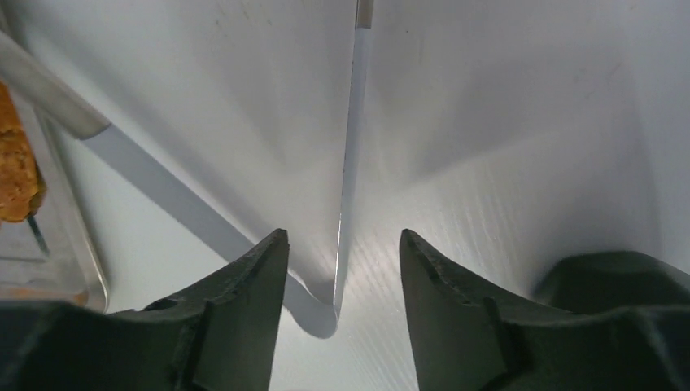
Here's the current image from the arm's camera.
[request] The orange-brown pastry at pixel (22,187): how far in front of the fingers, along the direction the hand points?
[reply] About 3.8 cm.
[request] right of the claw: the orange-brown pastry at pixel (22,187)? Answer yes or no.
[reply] no
